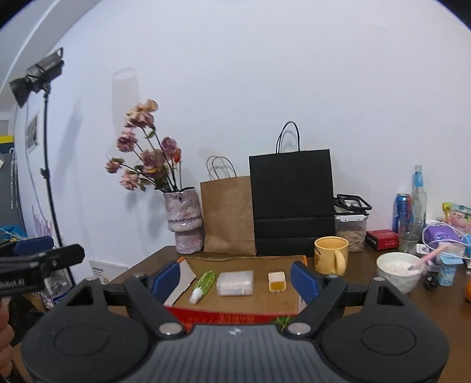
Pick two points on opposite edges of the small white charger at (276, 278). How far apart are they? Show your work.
Physical size ≈ 5.0 cm
Opposite edges: (276, 271), (277, 292)
Size in the image = √((277 - 276)² + (292 - 271)²) = 21 px
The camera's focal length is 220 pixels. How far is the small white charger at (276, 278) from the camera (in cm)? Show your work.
Depth = focal length × physical size / size in the image = 220 × 5.0 / 21 = 52.4 cm
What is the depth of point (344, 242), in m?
0.552
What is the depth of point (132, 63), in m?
0.831
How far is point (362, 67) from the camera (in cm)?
55.8
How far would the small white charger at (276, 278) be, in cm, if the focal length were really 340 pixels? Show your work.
Depth = focal length × physical size / size in the image = 340 × 5.0 / 21 = 81.0 cm
